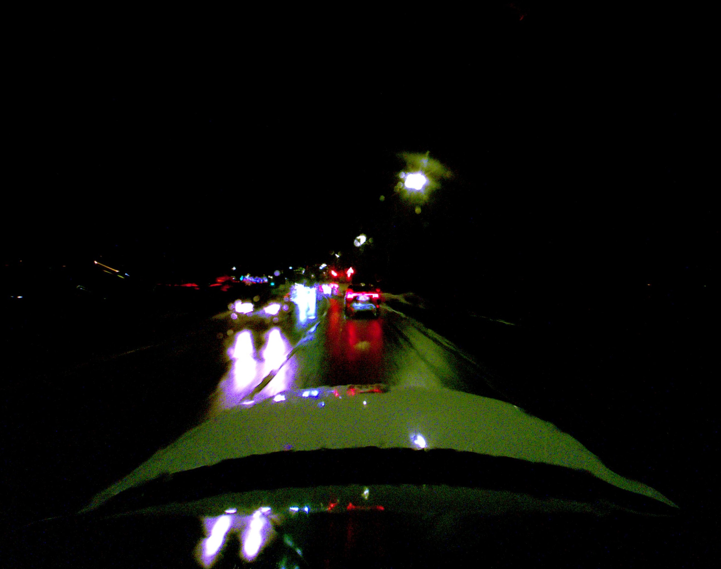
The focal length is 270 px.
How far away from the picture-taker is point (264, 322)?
1127 cm

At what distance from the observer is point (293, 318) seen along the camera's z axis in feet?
40.0

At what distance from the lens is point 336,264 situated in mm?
59624

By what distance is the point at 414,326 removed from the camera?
9.46 meters

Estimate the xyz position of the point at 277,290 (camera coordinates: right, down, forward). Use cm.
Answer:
(-428, 35, 1308)

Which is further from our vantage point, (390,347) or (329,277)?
(329,277)

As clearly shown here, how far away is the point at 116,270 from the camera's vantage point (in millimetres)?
15213

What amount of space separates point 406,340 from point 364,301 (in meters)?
5.40

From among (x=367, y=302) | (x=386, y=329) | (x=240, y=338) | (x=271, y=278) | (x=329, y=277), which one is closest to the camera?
(x=240, y=338)

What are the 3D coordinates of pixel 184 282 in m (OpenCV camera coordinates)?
(-12.71, 0.00, 18.87)

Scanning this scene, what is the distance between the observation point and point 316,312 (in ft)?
49.6

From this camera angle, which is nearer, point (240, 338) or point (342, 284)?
point (240, 338)

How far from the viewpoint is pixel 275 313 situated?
11.4m

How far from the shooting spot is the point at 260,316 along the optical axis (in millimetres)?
11290

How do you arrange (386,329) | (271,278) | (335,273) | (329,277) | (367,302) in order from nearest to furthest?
1. (386,329)
2. (367,302)
3. (271,278)
4. (335,273)
5. (329,277)

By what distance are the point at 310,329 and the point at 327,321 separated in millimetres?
2027

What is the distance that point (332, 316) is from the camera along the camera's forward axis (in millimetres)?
12554

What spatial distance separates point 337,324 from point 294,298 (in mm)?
3707

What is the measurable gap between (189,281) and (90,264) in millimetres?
7096

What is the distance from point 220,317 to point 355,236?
93.3 feet

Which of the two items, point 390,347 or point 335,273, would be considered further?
point 335,273

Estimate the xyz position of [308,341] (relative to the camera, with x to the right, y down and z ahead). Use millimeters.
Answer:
(-1551, 1576, 7381)

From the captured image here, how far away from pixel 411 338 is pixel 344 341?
1.82m
